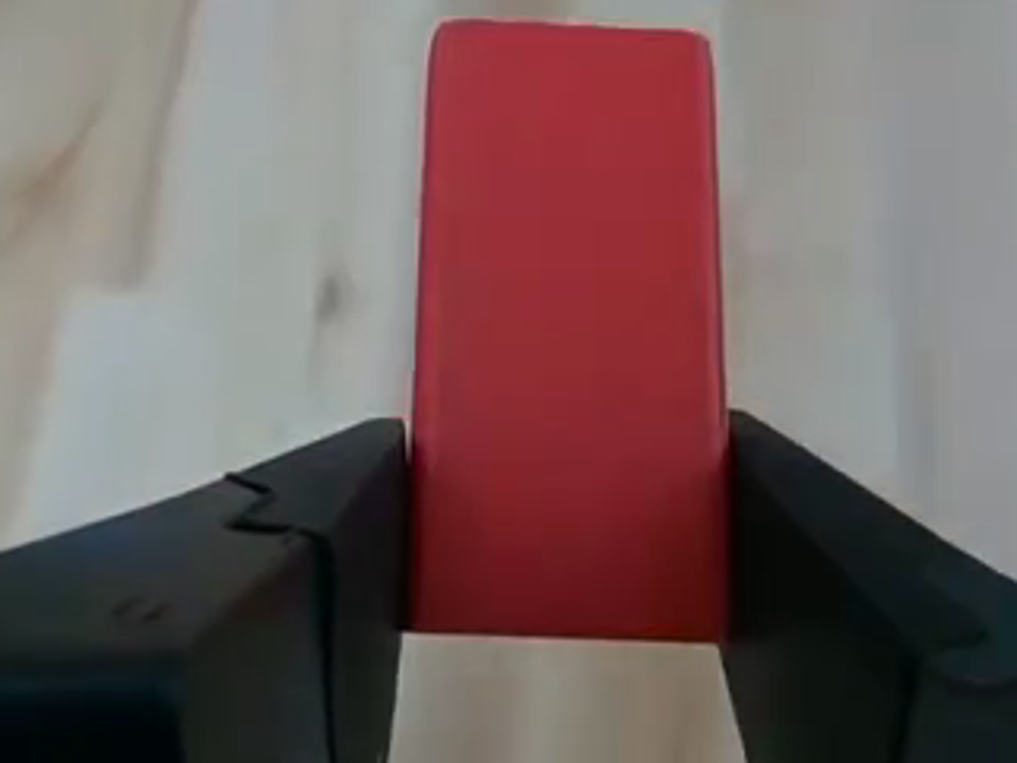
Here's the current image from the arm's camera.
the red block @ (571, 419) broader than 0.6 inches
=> Yes
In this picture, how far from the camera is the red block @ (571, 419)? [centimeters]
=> The red block @ (571, 419) sits about 10.1 centimeters away.
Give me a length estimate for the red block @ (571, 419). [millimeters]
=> Around 62 millimeters, longest side.
